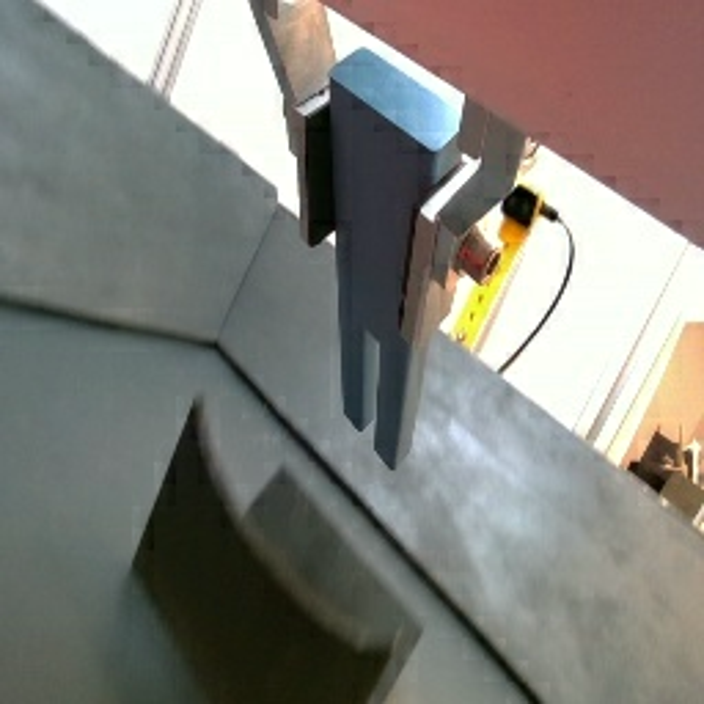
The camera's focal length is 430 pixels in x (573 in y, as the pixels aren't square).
As seen in the photo, which lies farther from the camera: point (x=587, y=380) or point (x=23, y=573)?
Options: point (x=587, y=380) | point (x=23, y=573)
-> point (x=587, y=380)
What depth would a depth sensor at the camera report for point (x=174, y=70)?
Options: 90 centimetres | 398 centimetres | 190 centimetres | 43 centimetres
-> 90 centimetres
Point (x=70, y=295) is less than 50 centimetres from camera, true?
Options: Yes | No
-> Yes
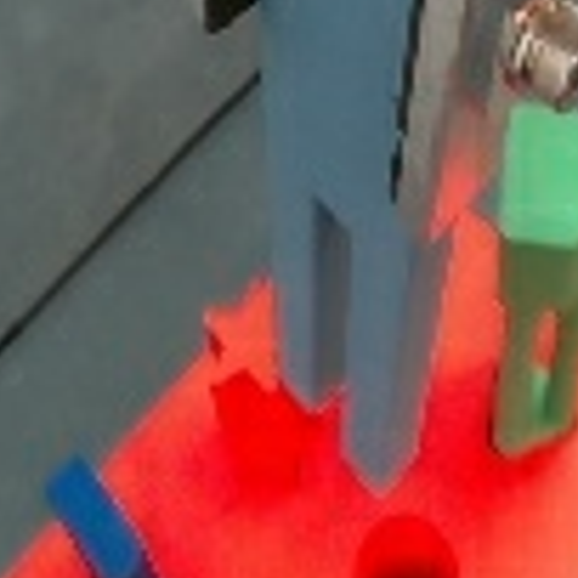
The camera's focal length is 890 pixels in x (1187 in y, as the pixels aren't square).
As seen in the photo, which lies farther from the camera: point (x=524, y=393) or point (x=291, y=82)?
Options: point (x=524, y=393) | point (x=291, y=82)
-> point (x=524, y=393)
What depth would a depth sensor at the camera report for point (x=2, y=416)?
Options: 65 centimetres | 42 centimetres
-> 42 centimetres
Point (x=223, y=274) is less than 70 centimetres from camera, true?
Options: Yes | No
-> Yes
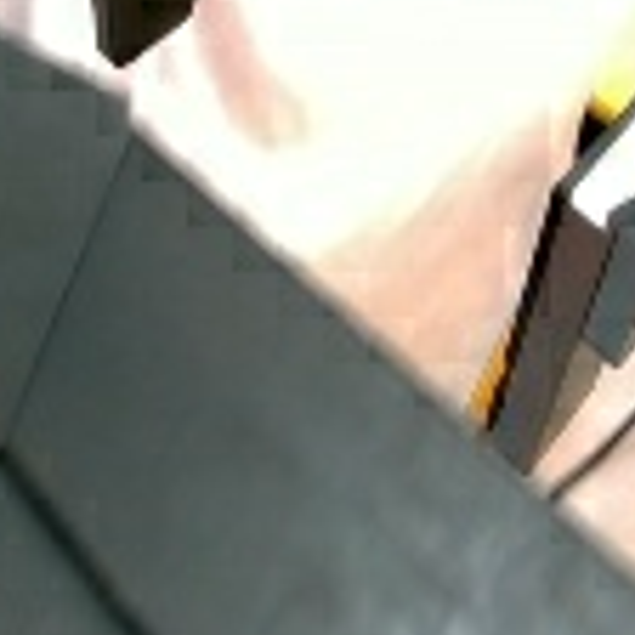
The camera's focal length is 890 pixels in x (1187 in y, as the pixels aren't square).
As seen in the photo, which lies farther from the camera: point (x=343, y=609) or point (x=547, y=161)?
Options: point (x=343, y=609) | point (x=547, y=161)
-> point (x=547, y=161)
What depth would a depth sensor at the camera report for point (x=620, y=609)?
Options: 48 centimetres | 29 centimetres
-> 48 centimetres
Point (x=552, y=484) is less than 150 centimetres from camera, true?
Options: Yes | No
-> Yes
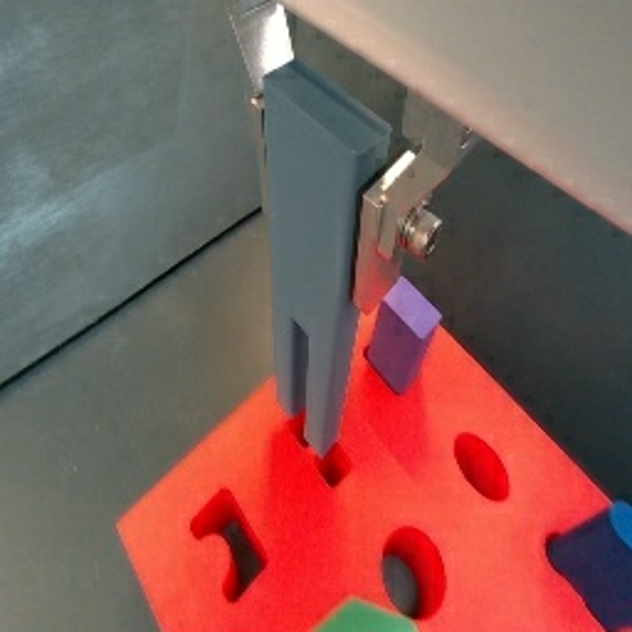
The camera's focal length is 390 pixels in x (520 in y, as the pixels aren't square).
As seen in the photo, which lies farther from the camera: point (x=277, y=608) or point (x=317, y=129)?
Options: point (x=277, y=608) | point (x=317, y=129)
-> point (x=277, y=608)
What depth would a depth sensor at the camera report for point (x=485, y=364)?
Options: 18 centimetres | 32 centimetres | 10 centimetres | 58 centimetres
-> 32 centimetres
Point (x=445, y=603) is less than 29 centimetres from camera, true?
Options: No | Yes
-> Yes
